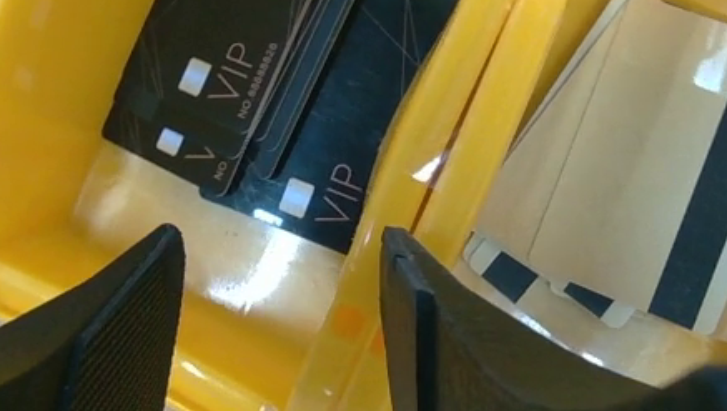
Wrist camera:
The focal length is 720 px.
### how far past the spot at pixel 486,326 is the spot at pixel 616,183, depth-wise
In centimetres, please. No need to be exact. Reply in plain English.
In this image, the spot at pixel 616,183 is behind the spot at pixel 486,326 by roughly 11 centimetres.

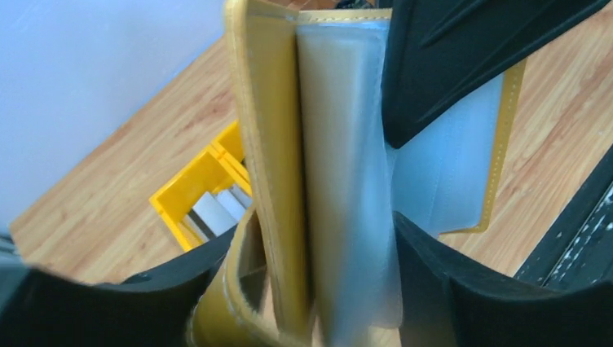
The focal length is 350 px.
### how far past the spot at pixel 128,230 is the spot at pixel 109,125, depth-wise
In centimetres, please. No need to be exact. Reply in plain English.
In this image, the spot at pixel 109,125 is behind the spot at pixel 128,230 by roughly 11 centimetres.

